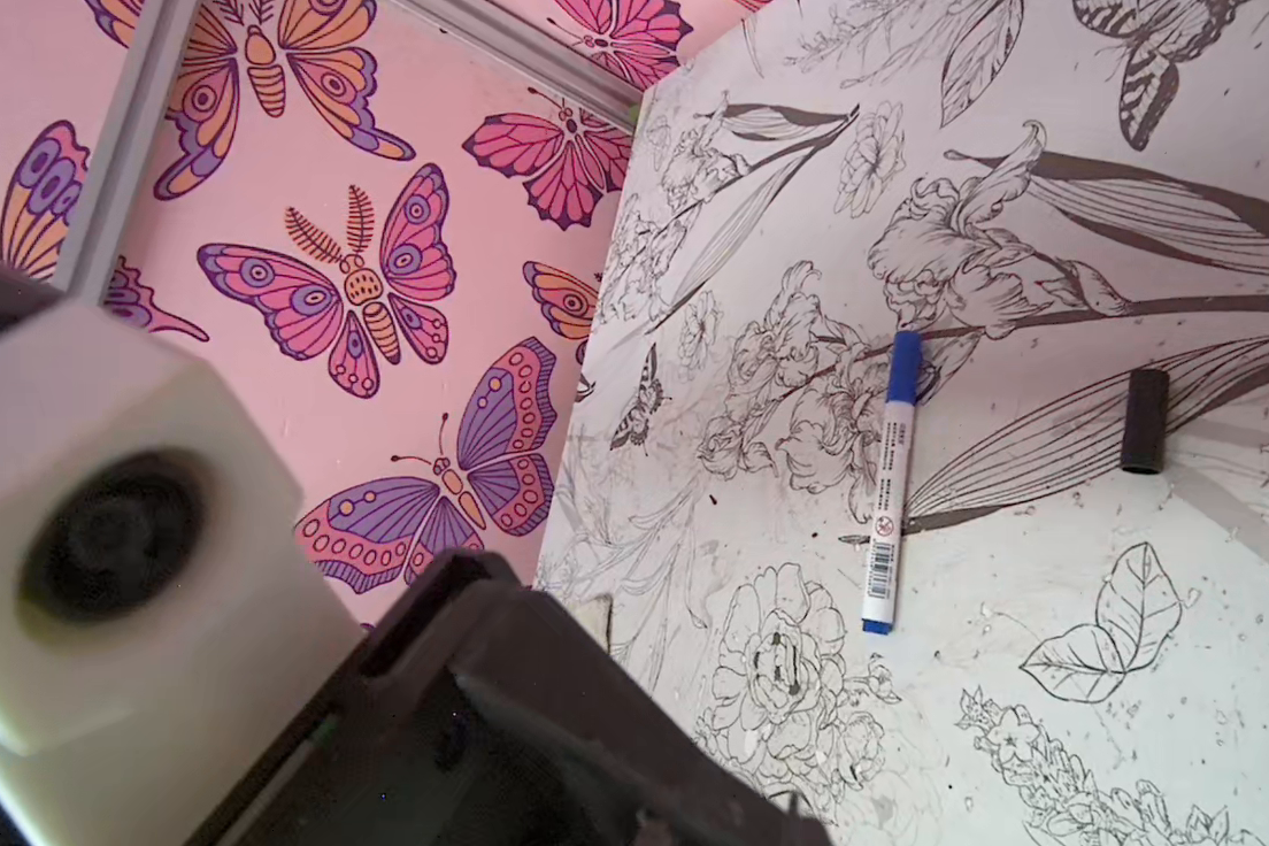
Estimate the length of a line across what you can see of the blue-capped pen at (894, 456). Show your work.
True size ~ 13.7 cm
Edges: (876, 634), (907, 331)
Size in pixels = sqrt((907 - 876)**2 + (634 - 331)**2) = 305 px
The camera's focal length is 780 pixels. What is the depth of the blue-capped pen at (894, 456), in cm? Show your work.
Distance = focal length * true size / size in pixels = 780 * 13.7 / 305 = 35.0 cm
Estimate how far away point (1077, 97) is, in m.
0.34
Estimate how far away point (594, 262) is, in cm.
82.3
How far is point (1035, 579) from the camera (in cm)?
30.6
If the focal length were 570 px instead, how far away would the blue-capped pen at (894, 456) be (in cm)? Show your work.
Distance = focal length * true size / size in pixels = 570 * 13.7 / 305 = 25.6 cm
